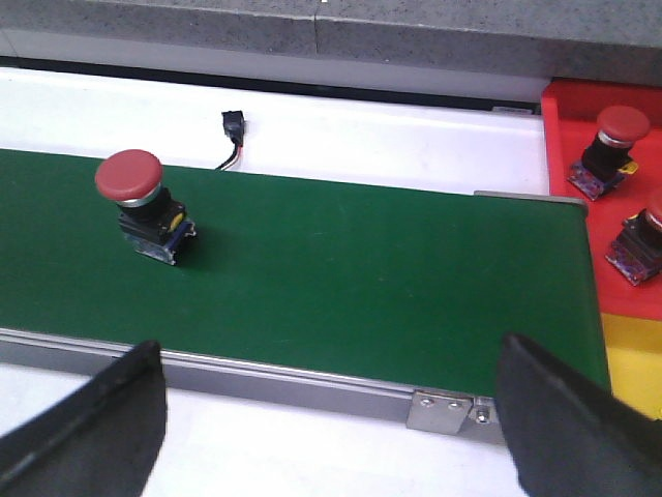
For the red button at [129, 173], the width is 3.6 cm.
